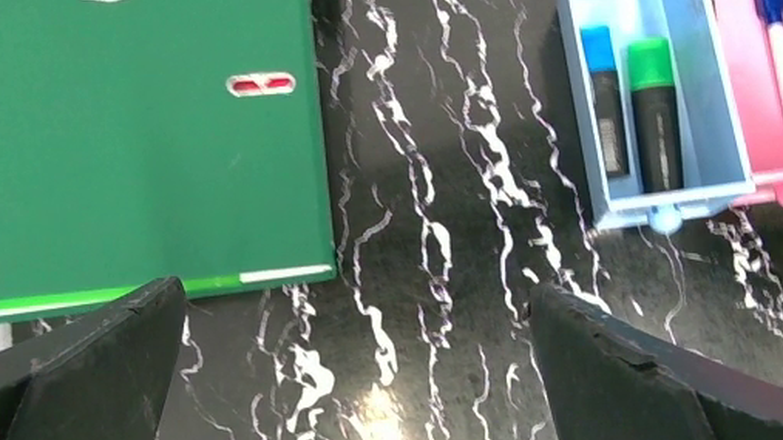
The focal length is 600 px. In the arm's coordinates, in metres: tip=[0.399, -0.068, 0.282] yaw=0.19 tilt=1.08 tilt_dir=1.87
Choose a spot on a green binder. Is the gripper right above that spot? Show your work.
Green binder: pixel (65, 147)
Spot straight below the gripper: (433, 323)
Error right in the picture ~ -0.214 m
Error up in the picture ~ 0.099 m
Picture right, in the arm's axes = (cos(yaw), sin(yaw)) = (cos(0.19), sin(0.19)) = (0.982, 0.189)
Picture up, in the arm's axes = (-sin(yaw), cos(yaw)) = (-0.189, 0.982)
Move = error right * picture right + error up * picture up = -0.214 * (0.982, 0.189) + 0.099 * (-0.189, 0.982) = (-0.229, 0.057) m
New position = tip + move = (0.399, -0.068) + (-0.229, 0.057) = (0.170, -0.011) m
Length of the move = sqrt((-0.229)**2 + 0.057**2) = 0.236 m
Lined up (within 0.02 m)? 0.236 >= 0.02, so no
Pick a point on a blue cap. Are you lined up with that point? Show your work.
Blue cap: pixel (598, 47)
Spot straight below the gripper: (433, 323)
Error right in the picture ~ 0.114 m
Error up in the picture ~ 0.183 m
Picture right, in the arm's axes = (cos(yaw), sin(yaw)) = (cos(0.19), sin(0.19)) = (0.982, 0.189)
Picture up, in the arm's axes = (-sin(yaw), cos(yaw)) = (-0.189, 0.982)
Move = error right * picture right + error up * picture up = 0.114 * (0.982, 0.189) + 0.183 * (-0.189, 0.982) = (0.077, 0.201) m
New position = tip + move = (0.399, -0.068) + (0.077, 0.201) = (0.476, 0.133) m
Length of the move = sqrt(0.077**2 + 0.201**2) = 0.215 m
Lined up (within 0.02 m)? 0.215 >= 0.02, so no
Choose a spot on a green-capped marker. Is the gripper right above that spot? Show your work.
Green-capped marker: pixel (649, 56)
Spot straight below the gripper: (433, 323)
Error right in the picture ~ 0.144 m
Error up in the picture ~ 0.172 m
Picture right, in the arm's axes = (cos(yaw), sin(yaw)) = (cos(0.19), sin(0.19)) = (0.982, 0.189)
Picture up, in the arm's axes = (-sin(yaw), cos(yaw)) = (-0.189, 0.982)
Move = error right * picture right + error up * picture up = 0.144 * (0.982, 0.189) + 0.172 * (-0.189, 0.982) = (0.109, 0.196) m
New position = tip + move = (0.399, -0.068) + (0.109, 0.196) = (0.508, 0.128) m
Length of the move = sqrt(0.109**2 + 0.196**2) = 0.224 m
Lined up (within 0.02 m)? 0.224 >= 0.02, so no
